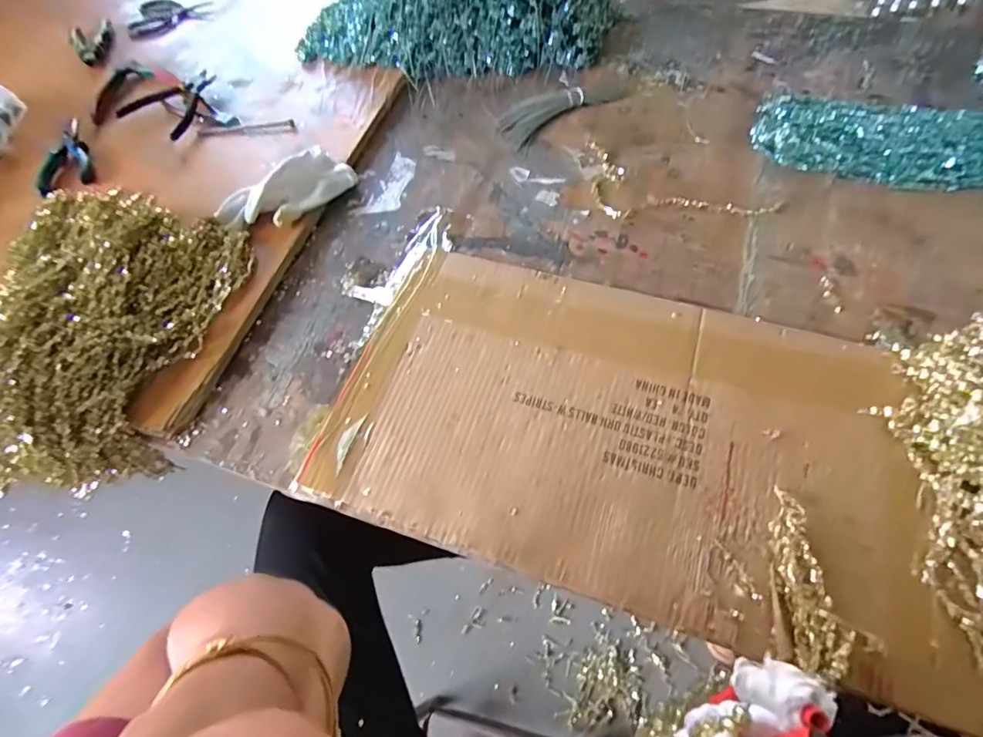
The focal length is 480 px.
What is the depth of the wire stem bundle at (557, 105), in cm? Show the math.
Edge pixels: (508, 139), (623, 83)
Physical size across the line of sight ~ 17.7 cm
Apparent size = sqrt((623 - 508)**2 + (139 - 83)**2) = 128 px
Depth = focal length * physical size / apparent size = 480 * 17.7 / 128 = 66.4 cm
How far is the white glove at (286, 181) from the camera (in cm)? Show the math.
Edge pixels: (220, 222), (328, 154)
Physical size across the line of sight ~ 15.6 cm
Apparent size = sqrt((328 - 220)**2 + (222 - 154)**2) = 128 px
Depth = focal length * physical size / apparent size = 480 * 15.6 / 128 = 58.5 cm
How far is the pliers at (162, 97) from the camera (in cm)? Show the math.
Edge pixels: (115, 118), (214, 77)
Physical size across the line of sight ~ 15.9 cm
Apparent size = sqrt((214 - 115)**2 + (118 - 77)**2) = 107 px
Depth = focal length * physical size / apparent size = 480 * 15.9 / 107 = 71.3 cm
